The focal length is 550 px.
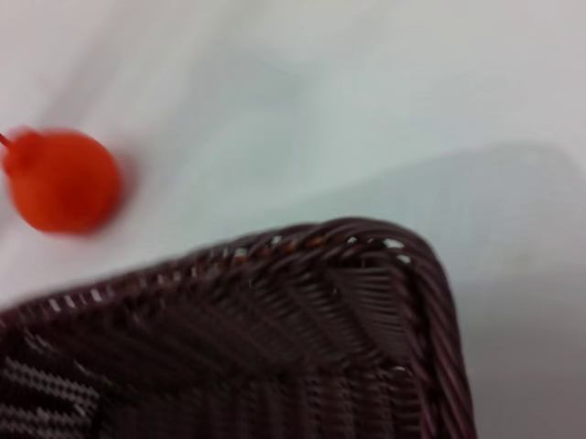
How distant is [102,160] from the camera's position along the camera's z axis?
34.3cm

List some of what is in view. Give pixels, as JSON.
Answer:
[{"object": "basket", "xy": [348, 273]}]
